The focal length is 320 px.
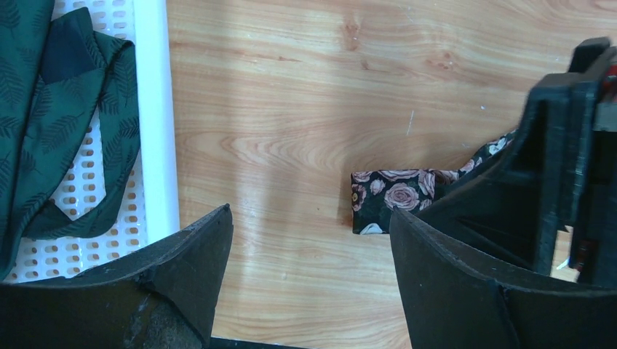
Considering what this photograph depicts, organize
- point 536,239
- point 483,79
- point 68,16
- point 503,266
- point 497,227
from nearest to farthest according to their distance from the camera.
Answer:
1. point 503,266
2. point 536,239
3. point 497,227
4. point 68,16
5. point 483,79

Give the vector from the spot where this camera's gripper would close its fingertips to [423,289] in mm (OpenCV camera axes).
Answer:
(38, 20, -44)

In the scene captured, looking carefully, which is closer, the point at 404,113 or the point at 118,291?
the point at 118,291

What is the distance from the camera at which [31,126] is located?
242 millimetres

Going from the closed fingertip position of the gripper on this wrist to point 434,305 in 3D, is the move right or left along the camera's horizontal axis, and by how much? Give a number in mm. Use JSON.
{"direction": "right", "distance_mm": 38}

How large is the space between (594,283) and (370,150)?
18.3 cm

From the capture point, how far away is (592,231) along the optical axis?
4.71 inches

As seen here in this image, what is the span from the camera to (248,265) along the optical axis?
10.77 inches

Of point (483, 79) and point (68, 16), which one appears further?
point (483, 79)

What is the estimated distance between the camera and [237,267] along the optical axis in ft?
0.895

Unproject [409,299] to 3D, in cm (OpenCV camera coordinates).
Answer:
(3.6, 4.6, 11.9)

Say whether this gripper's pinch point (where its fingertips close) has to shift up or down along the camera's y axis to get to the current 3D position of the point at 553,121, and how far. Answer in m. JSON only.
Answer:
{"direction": "up", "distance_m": 0.037}

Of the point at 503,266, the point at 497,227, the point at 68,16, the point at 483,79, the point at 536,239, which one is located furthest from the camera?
the point at 483,79

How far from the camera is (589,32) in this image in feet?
0.983

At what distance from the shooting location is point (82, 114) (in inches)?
9.69

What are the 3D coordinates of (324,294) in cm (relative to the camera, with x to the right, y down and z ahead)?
(0.9, 10.3, 27.7)

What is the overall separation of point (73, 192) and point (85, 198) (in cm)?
1.1

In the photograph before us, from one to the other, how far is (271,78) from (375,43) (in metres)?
0.101

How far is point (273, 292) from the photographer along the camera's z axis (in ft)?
0.899

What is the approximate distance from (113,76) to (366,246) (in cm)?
25.3

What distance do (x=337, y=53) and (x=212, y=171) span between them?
0.154 metres

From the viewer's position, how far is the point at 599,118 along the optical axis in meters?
0.099

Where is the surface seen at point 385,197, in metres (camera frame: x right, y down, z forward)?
(0.055, 0.015, 0.245)

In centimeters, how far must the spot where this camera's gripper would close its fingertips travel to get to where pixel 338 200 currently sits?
13.3

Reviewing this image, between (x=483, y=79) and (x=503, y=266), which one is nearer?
(x=503, y=266)

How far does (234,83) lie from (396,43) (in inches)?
5.99

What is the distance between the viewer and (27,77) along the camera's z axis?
0.238m
